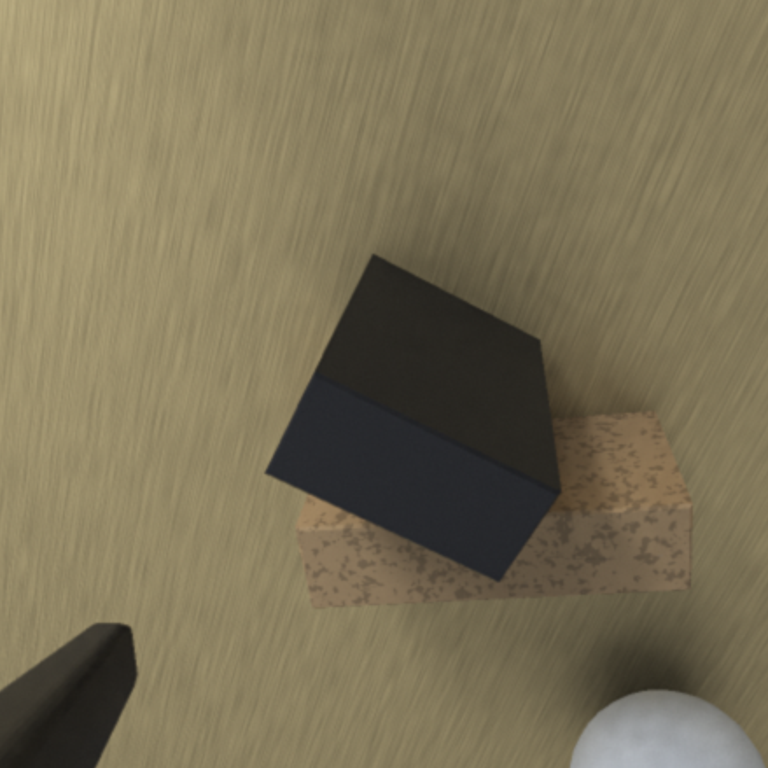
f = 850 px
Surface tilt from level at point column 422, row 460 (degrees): 0°
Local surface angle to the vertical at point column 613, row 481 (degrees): 0°
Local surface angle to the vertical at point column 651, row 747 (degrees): 14°
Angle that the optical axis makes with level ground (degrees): 66°
